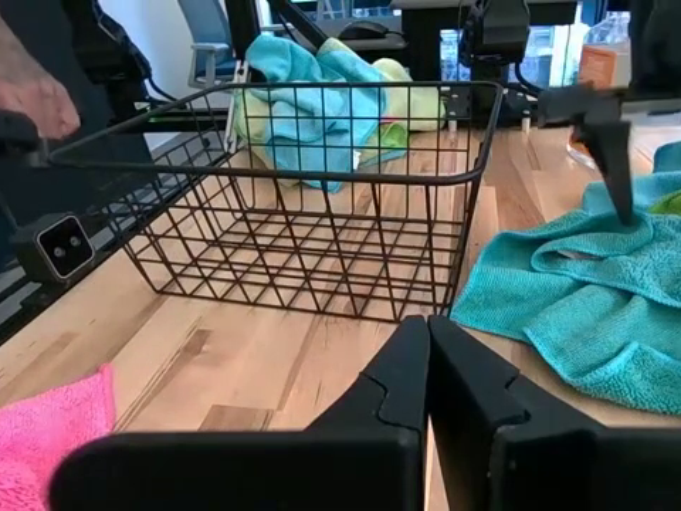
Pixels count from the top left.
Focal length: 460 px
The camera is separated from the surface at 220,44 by 3.084 m.
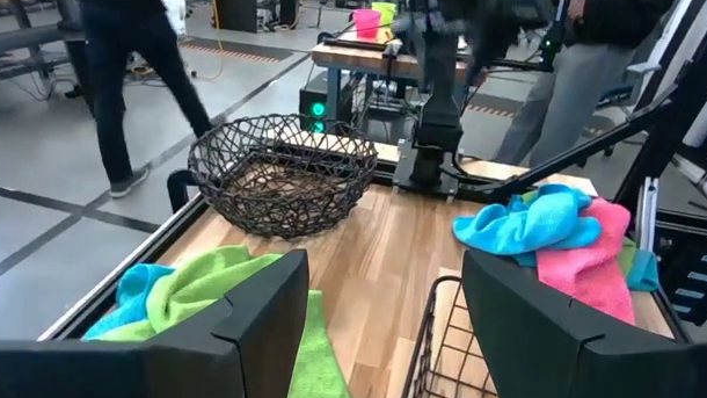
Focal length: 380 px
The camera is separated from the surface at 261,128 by 0.771 m.
